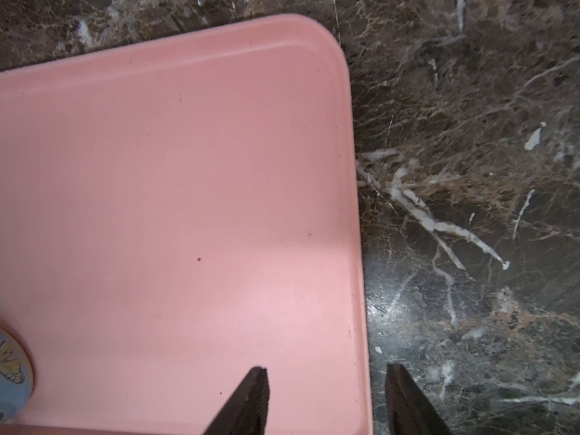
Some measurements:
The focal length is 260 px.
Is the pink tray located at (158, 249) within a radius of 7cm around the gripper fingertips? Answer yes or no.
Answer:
no
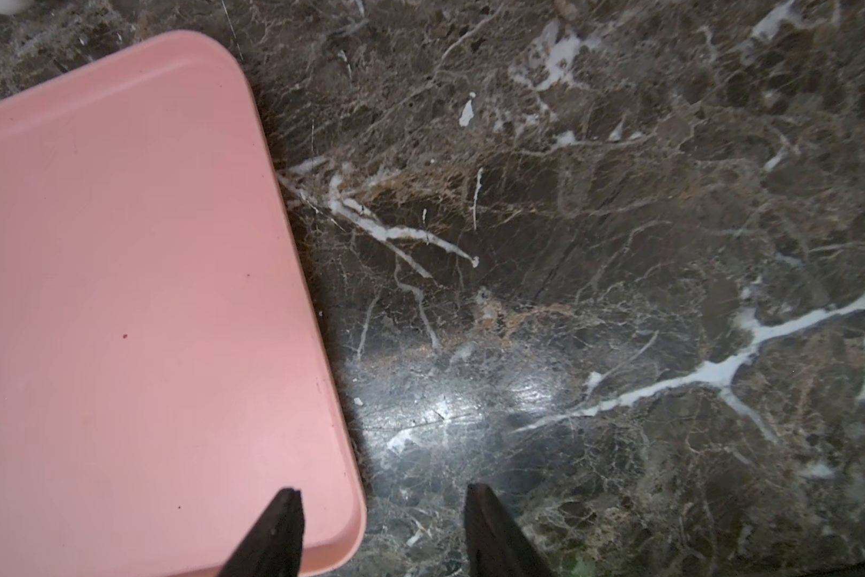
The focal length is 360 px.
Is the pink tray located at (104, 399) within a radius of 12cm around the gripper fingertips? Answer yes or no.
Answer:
no
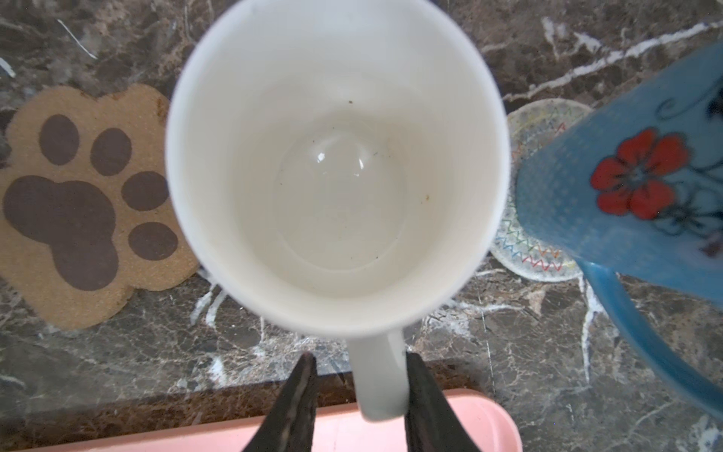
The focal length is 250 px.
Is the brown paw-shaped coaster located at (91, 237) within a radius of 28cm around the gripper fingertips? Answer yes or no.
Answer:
yes
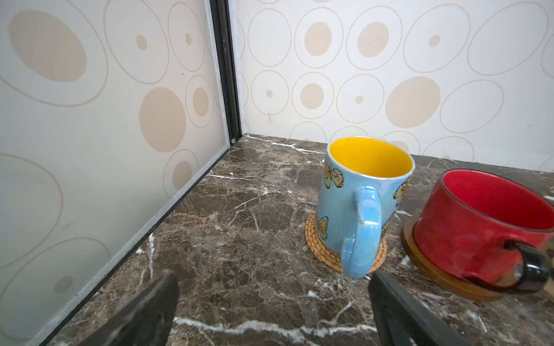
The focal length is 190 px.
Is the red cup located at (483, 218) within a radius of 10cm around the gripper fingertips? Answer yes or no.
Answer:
no
